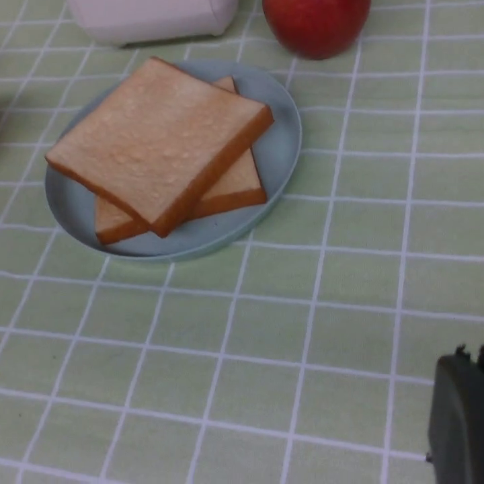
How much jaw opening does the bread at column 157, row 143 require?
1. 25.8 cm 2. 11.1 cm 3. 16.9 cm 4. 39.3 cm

2.

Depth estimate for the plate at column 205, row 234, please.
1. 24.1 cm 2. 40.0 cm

2.

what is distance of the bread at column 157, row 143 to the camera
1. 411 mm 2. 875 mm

1.

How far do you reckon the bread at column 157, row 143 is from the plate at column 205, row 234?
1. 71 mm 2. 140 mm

1.

